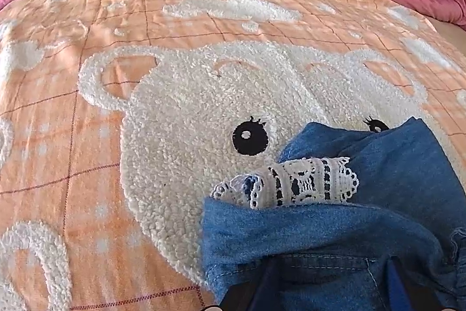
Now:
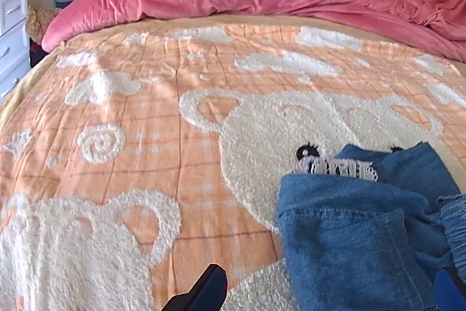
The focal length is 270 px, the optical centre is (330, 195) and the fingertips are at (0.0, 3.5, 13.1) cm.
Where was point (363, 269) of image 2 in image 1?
out of view
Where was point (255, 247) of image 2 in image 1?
out of view
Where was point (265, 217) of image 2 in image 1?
[187, 264]
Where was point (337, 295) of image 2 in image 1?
out of view
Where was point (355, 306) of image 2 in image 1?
out of view
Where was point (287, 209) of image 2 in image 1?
[219, 262]
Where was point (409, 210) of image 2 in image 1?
[409, 254]
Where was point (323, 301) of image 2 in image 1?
out of view
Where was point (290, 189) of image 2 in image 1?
[221, 229]
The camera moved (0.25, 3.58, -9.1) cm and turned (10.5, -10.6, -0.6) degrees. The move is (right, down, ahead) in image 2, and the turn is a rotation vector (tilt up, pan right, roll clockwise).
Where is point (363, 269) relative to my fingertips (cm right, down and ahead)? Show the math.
Match in image 1: out of view, so can't triangulate
Depth ≈ 15.8 cm
Right of the camera = (x - centre x) · depth / focal length = (363 - 330) · 15.8 / 270 = 1.9 cm
Down from the camera = (y - centre y) · depth / focal length = (269 - 195) · 15.8 / 270 = 4.3 cm
From the fingertips = (right, down, depth) - fingertips = (1.9, 4.3, 15.8) - (0.0, 3.5, 13.1) = (1.9, 0.8, 2.7) cm
Would the fingertips close on that exact spot? no
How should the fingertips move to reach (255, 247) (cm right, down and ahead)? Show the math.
Match in image 1: out of view, so can't triangulate
Depth ≈ 19.1 cm
Right of the camera ≈ -5.5 cm
Down from the camera ≈ 3.8 cm
From the fingertips = (right, down, depth) - fingertips = (-5.5, 3.8, 19.1) - (0.0, 3.5, 13.1) = (-5.5, 0.3, 6.0) cm
Would the fingertips close on that exact spot? no
